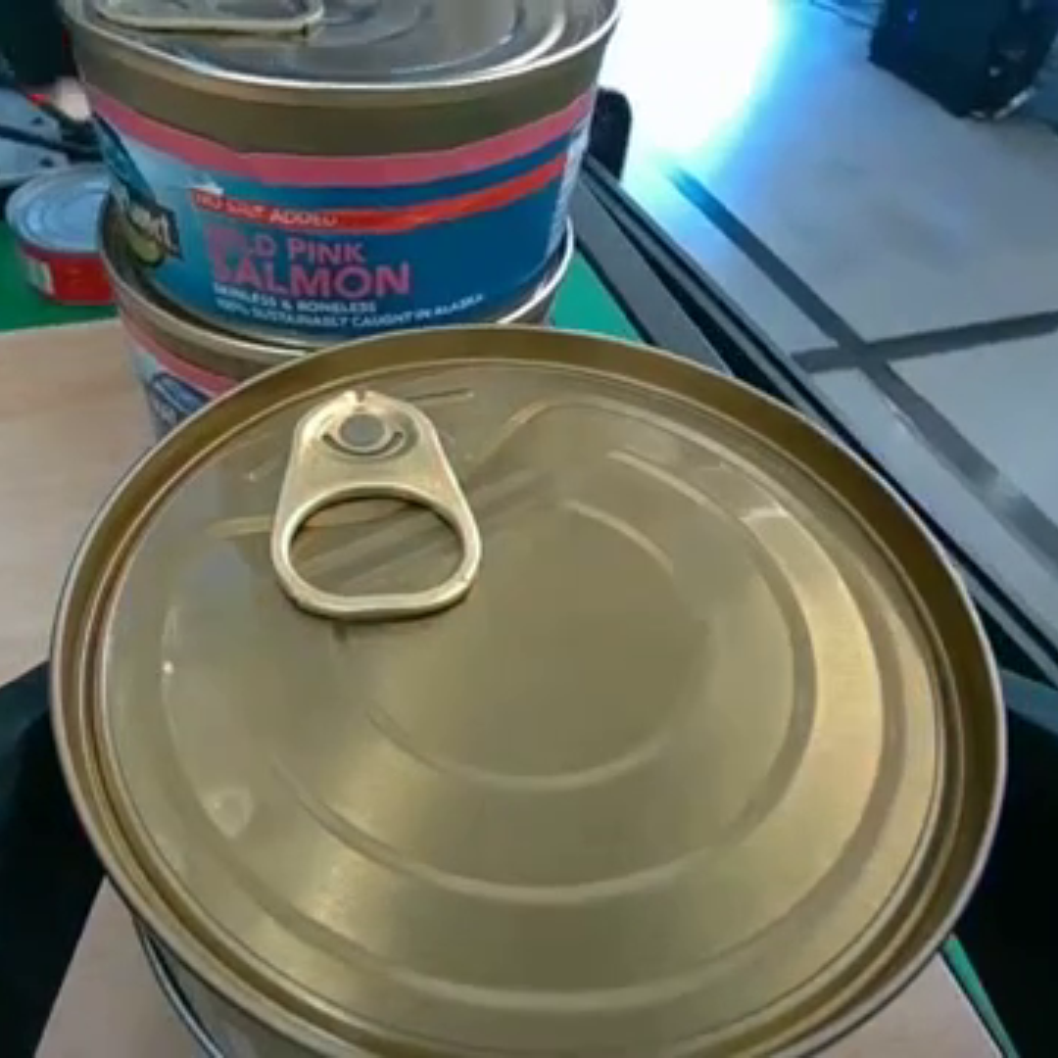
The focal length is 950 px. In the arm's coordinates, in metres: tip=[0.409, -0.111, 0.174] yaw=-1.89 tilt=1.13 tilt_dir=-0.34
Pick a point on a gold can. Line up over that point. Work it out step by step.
Gold can: at (524, 692)
Spot straight below the gripper: (528, 693)
Offset right in the image: about -0.004 m
Offset up in the image: about -0.015 m
Image right, in the arm's axes = (cos(yaw), sin(yaw)) = (cos(-1.89), sin(-1.89)) = (-0.314, -0.949)
Image up, in the arm's axes = (-sin(yaw), cos(yaw)) = (0.949, -0.314)
Move = offset right * image right + offset up * image up = -0.004 * (-0.314, -0.949) + (-0.015) * (0.949, -0.314) = (-0.013, 0.009) m
Goal = tip + move = (0.409, -0.111) + (-0.013, 0.009) = (0.396, -0.102) m
Distance to move = sqrt((-0.013)^2 + 0.009^2) = 0.016 m
Lined up before moving (within 0.02 m)? 0.016 < 0.02, so yes
